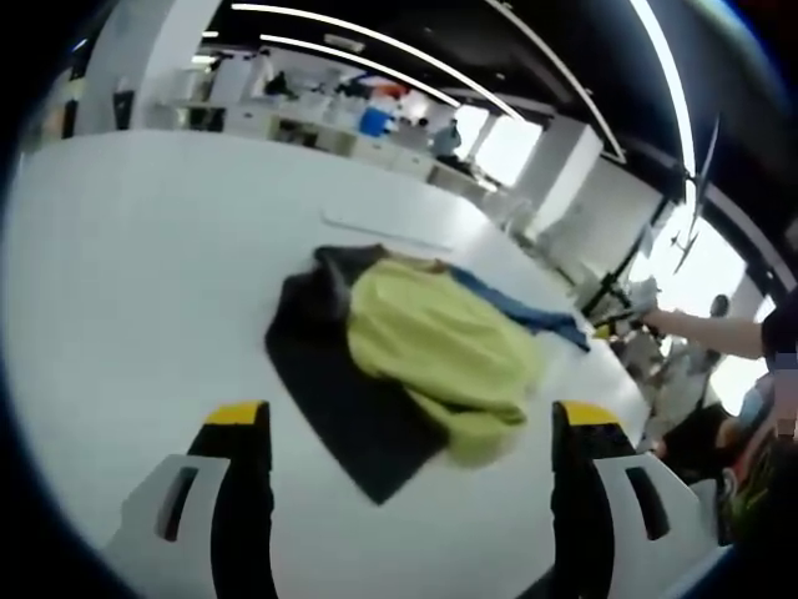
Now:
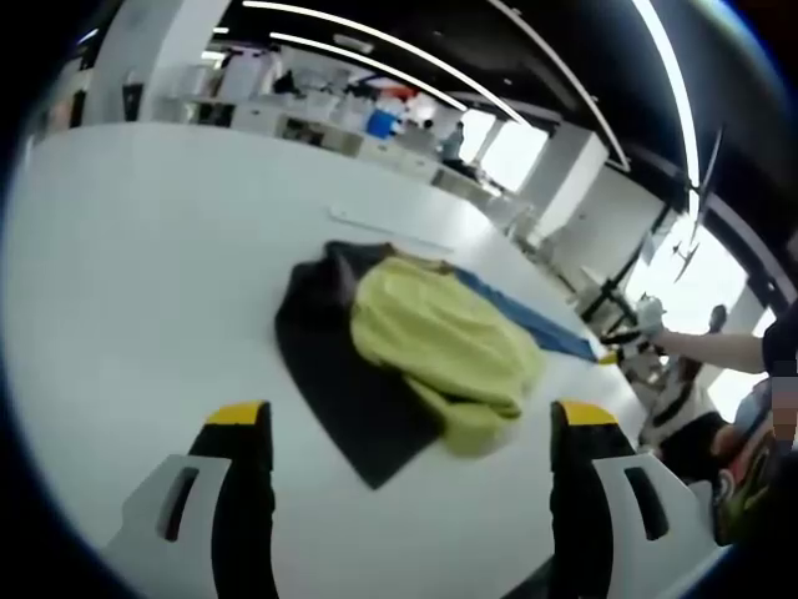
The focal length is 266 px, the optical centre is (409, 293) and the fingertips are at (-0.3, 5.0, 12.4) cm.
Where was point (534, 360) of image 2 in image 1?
[535, 359]
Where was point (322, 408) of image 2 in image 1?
[319, 422]
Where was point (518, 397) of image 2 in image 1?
[521, 402]
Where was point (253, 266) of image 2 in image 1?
[245, 276]
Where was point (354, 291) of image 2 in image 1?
[349, 298]
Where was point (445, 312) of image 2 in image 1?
[442, 315]
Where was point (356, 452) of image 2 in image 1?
[356, 466]
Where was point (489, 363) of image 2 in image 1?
[490, 368]
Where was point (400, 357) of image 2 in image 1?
[399, 367]
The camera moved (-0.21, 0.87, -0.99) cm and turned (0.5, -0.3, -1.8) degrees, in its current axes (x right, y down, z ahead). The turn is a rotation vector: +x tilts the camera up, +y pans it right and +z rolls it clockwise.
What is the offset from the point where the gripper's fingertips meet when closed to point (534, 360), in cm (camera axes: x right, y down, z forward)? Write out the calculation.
Match in image 1: (535, 359)
Lens distortion: small
With the camera's turn undone = (535, 359) rotated by (-0.5, 0.3, 1.8) degrees = (535, 366)
Shift in y = 366 - 360 = 6 px, too small to triangulate
Depth by eye ≈ 30.3 cm
Right of the camera ≈ 15.9 cm
Down from the camera ≈ 8.4 cm
From the fingertips = (right, down, depth) - fingertips = (15.9, 8.4, 30.3) - (-0.3, 5.0, 12.4) = (16.2, 3.4, 17.9) cm
Would the fingertips close on that exact spot? no
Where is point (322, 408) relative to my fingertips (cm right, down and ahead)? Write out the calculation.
Match in image 1: (319, 422)
Lens distortion: too large to triangulate
Depth by eye ≈ 18.7 cm
Right of the camera ≈ -6.8 cm
Down from the camera ≈ 9.0 cm
From the fingertips = (right, down, depth) - fingertips = (-6.8, 9.0, 18.7) - (-0.3, 5.0, 12.4) = (-6.5, 4.0, 6.3) cm
Would the fingertips close on that exact spot? no
